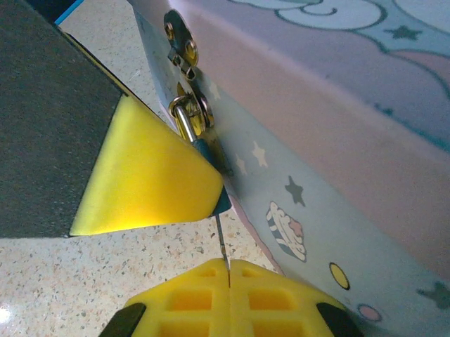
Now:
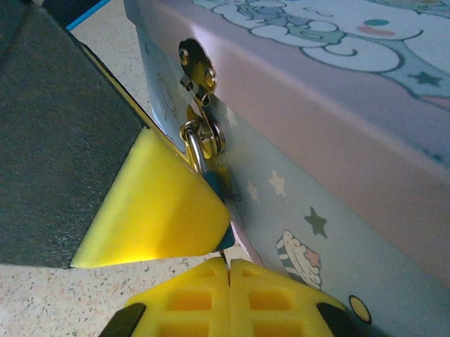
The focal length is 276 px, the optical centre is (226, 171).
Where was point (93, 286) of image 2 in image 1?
[96, 270]
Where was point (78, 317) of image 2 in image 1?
[85, 299]
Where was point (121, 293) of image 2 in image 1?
[123, 273]
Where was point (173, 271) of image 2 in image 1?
[168, 246]
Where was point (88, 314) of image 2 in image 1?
[94, 295]
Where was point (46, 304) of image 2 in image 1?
[55, 292]
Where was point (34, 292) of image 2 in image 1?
[43, 283]
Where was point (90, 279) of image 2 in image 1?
[93, 265]
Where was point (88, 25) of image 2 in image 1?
[67, 26]
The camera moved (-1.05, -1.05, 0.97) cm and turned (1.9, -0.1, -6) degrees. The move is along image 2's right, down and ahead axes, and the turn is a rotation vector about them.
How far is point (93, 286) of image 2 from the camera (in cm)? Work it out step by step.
Same point in image 1: (96, 270)
Lens distortion: small
Corrected for the turn = (96, 270) rotated by (-1.9, 0.1, 6) degrees = (85, 266)
Disparity in y = 266 - 286 = -20 px
Pixels from centre = 266 - 171 = 95 px
Depth = (focal length × move down - pixels from centre × move ahead) / disparity = (276 × (-1.05) - 95 × 0.97) / (-20) = (-289.8 - 92.15) / (-20) = -381.95 / (-20) = 19.1 cm
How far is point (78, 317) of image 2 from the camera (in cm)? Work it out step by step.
Same point in image 1: (85, 299)
Lens distortion: small
Corrected for the turn = (85, 299) rotated by (-1.9, 0.1, 6) degrees = (70, 294)
Disparity in y = 294 - 317 = -23 px
Pixels from centre = 294 - 171 = 123 px
Depth = (focal length × move down - pixels from centre × move ahead) / disparity = (276 × (-1.05) - 123 × 0.97) / (-23) = (-289.8 - 119.31) / (-23) = -409.11 / (-23) = 17.8 cm
